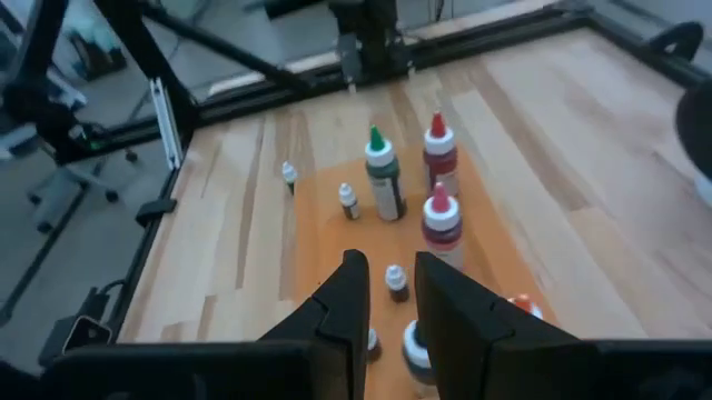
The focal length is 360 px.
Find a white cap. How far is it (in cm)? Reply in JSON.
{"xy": [396, 281], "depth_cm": 32.4}
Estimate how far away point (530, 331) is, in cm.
6.0
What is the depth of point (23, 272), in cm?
186.9
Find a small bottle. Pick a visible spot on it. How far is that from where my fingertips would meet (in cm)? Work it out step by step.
Where the fingertips would meet: pixel (392, 265), depth ≈ 10.9 cm
Small bottle: pixel (441, 226), depth ≈ 28.7 cm
Ahead = object depth - fingertip depth = 28.7 - 10.9 = 17.8 cm
Right of the fingertips ≈ 5.6 cm
Down from the fingertips ≈ -0.1 cm
Total distance = √(ahead² + right² + down²) = √(17.8² + 5.6² + (-0.1)²) = 18.7 cm
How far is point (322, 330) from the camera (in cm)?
6.1
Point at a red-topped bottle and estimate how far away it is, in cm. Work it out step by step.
Position in the image: (441, 150)
Edge pixels: (423, 154), (456, 153)
Span in the image = √((456 - 423)² + (154 - 153)²) = 33 px
Real span ≈ 3.2 cm
Depth = focal length · real span / span in the image = 360 · 3.2 / 33 = 34.9 cm
